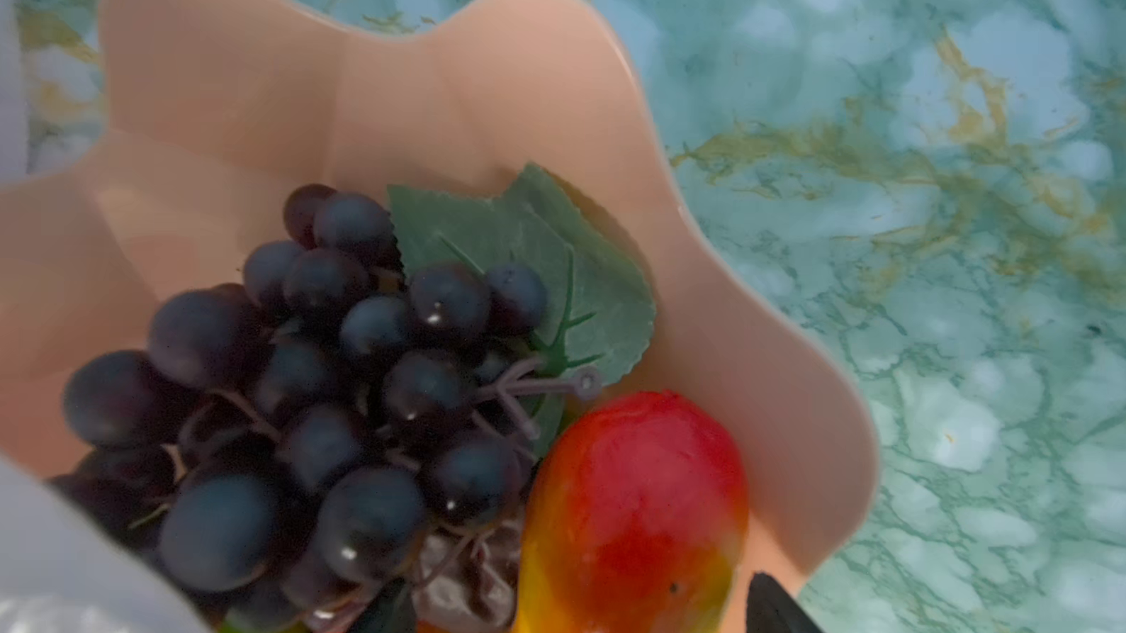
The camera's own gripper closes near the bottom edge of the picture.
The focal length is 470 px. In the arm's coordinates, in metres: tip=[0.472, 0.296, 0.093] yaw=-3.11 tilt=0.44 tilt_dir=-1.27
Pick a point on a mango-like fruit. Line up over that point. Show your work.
Mango-like fruit: at (636, 512)
Where the gripper would land: (572, 601)
Error right in the picture ≈ 0.013 m
Error up in the picture ≈ 0.019 m
Picture right, in the arm's axes = (cos(yaw), sin(yaw)) = (cos(-3.11), sin(-3.11)) = (-1.000, -0.032)
Picture up, in the arm's axes = (-sin(yaw), cos(yaw)) = (0.032, -1.000)
Move = error right * picture right + error up * picture up = 0.013 * (-1.000, -0.032) + 0.019 * (0.032, -1.000) = (-0.012, -0.019) m
New position = tip + move = (0.472, 0.296) + (-0.012, -0.019) = (0.460, 0.277) m
Distance to move = sqrt((-0.012)^2 + (-0.019)^2) = 0.022 m
Lined up before the move (within 0.02 m)? 0.022 >= 0.02, so no
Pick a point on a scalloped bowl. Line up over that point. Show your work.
Scalloped bowl: at (259, 99)
Where the gripper would land: (572, 601)
Error right in the picture ≈ -0.087 m
Error up in the picture ≈ 0.107 m
Picture right, in the arm's axes = (cos(yaw), sin(yaw)) = (cos(-3.11), sin(-3.11)) = (-1.000, -0.032)
Picture up, in the arm's axes = (-sin(yaw), cos(yaw)) = (0.032, -1.000)
Move = error right * picture right + error up * picture up = -0.087 * (-1.000, -0.032) + 0.107 * (0.032, -1.000) = (0.090, -0.104) m
New position = tip + move = (0.472, 0.296) + (0.090, -0.104) = (0.562, 0.192) m
Distance to move = sqrt(0.090^2 + (-0.104)^2) = 0.138 m
Lined up before the move (within 0.02 m)? 0.138 >= 0.02, so no
